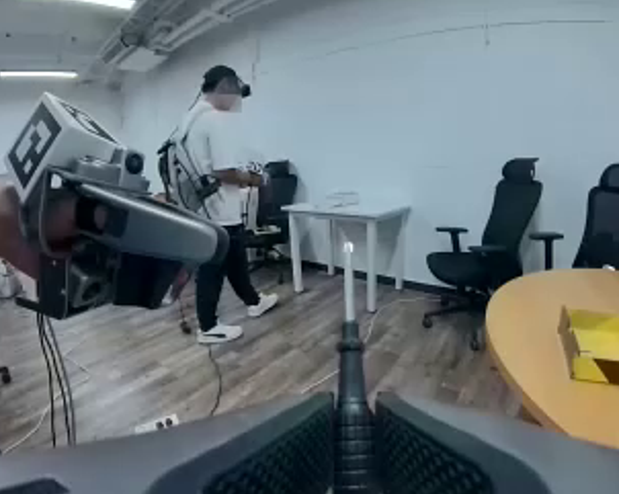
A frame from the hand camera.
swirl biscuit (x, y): Not in this picture
screwdriver in frame: True
